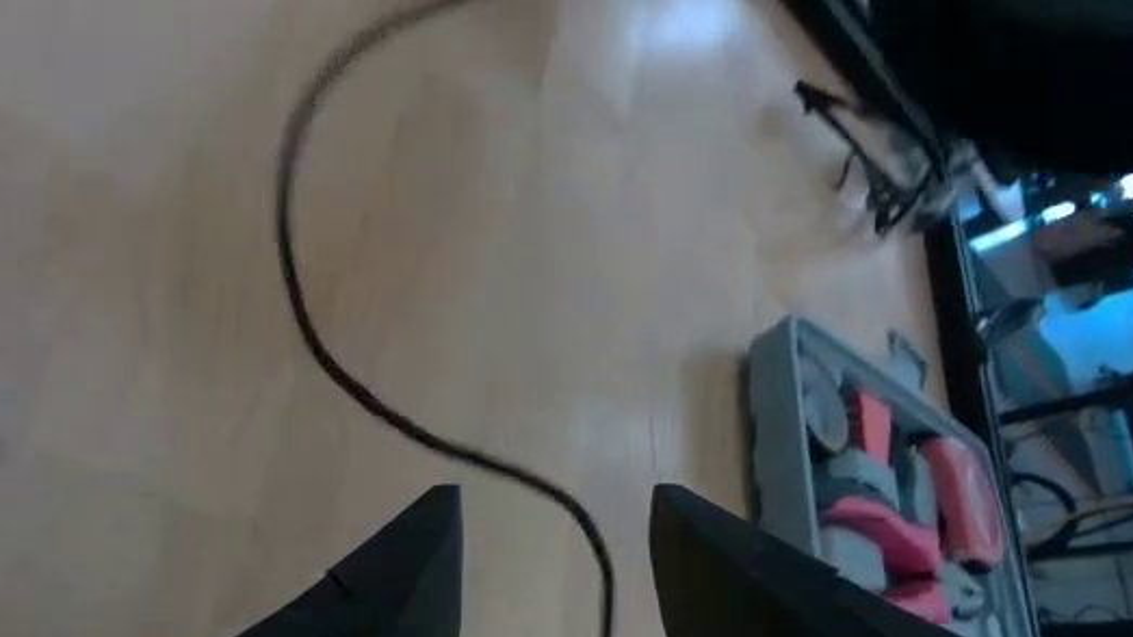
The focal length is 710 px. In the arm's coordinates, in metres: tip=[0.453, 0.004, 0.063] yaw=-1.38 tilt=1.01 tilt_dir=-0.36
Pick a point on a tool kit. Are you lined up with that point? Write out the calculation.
Tool kit: pixel (878, 495)
Going straight down, the gripper lands at: (356, 573)
Gap right in the image ≈ 0.215 m
Gap up in the image ≈ 0.055 m
Image right, in the arm's axes = (cos(yaw), sin(yaw)) = (cos(-1.38), sin(-1.38)) = (0.190, -0.982)
Image up, in the arm's axes = (-sin(yaw), cos(yaw)) = (0.982, 0.190)
Move = gap right * image right + gap up * image up = 0.215 * (0.190, -0.982) + 0.055 * (0.982, 0.190) = (0.095, -0.201) m
Goal = tip + move = (0.453, 0.004) + (0.095, -0.201) = (0.548, -0.197) m
Length of the move = sqrt(0.095^2 + (-0.201)^2) = 0.222 m
Lined up (within 0.02 m)? 0.222 >= 0.02, so no
